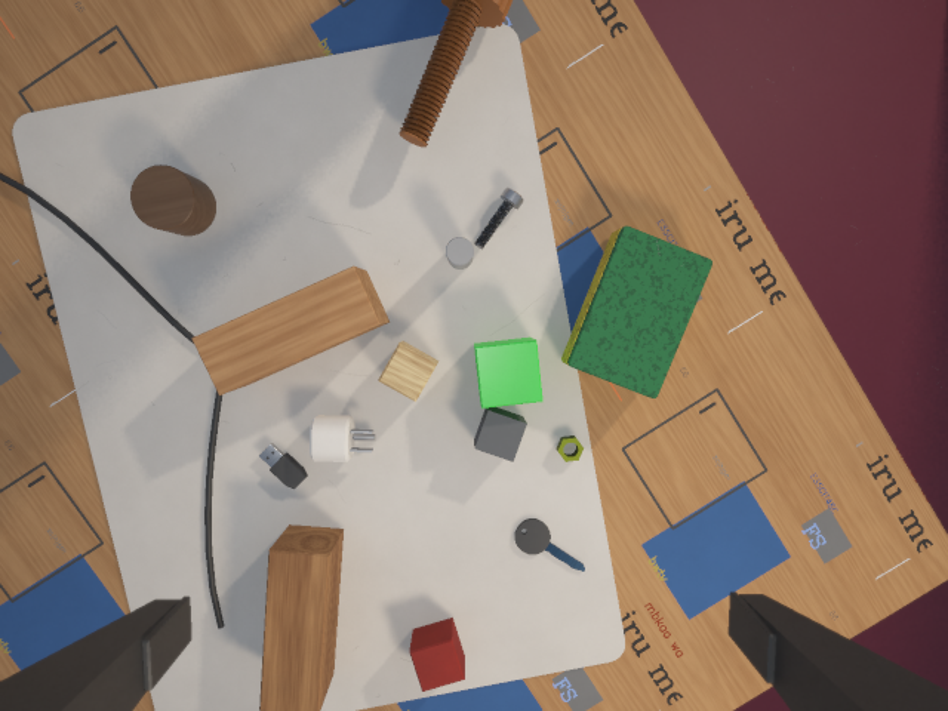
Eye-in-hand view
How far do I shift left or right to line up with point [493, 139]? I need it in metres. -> Roughly 0.022 metres to the right for point [493, 139].
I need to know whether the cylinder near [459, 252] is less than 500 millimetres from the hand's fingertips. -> yep
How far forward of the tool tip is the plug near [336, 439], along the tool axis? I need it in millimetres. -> About 269 millimetres, forward only.
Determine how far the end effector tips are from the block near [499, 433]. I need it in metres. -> Looks like 0.271 metres.
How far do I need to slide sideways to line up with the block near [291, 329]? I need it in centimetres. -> 10.4 centimetres to the left to line up with the block near [291, 329].
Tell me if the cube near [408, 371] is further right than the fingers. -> nope
